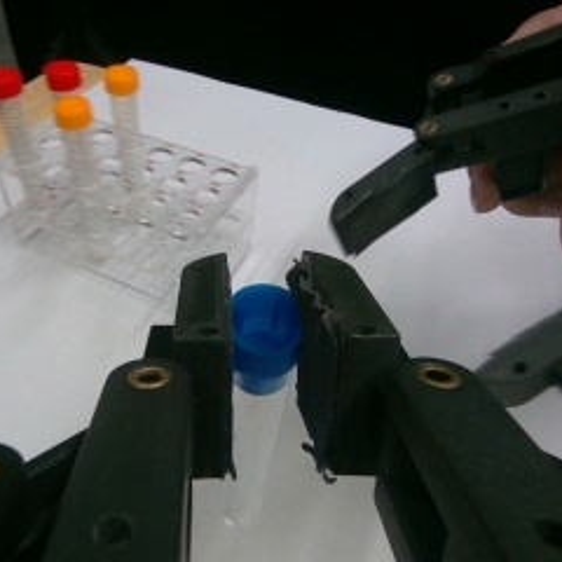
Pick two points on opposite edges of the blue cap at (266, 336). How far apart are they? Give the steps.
Physical span ≈ 2.1 cm
Endpoints: (266, 284), (266, 392)
Span in the image = 392 − 284 = 108 px
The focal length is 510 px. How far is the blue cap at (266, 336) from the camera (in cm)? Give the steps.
Depth = focal length × physical span ÷ span in the image = 510 × 2.1 ÷ 108 = 9.9 cm
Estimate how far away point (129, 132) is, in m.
0.33
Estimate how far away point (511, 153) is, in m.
0.17
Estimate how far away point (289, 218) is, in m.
0.41
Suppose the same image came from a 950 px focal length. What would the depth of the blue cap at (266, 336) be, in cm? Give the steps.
Depth = focal length × physical span ÷ span in the image = 950 × 2.1 ÷ 108 = 18.5 cm
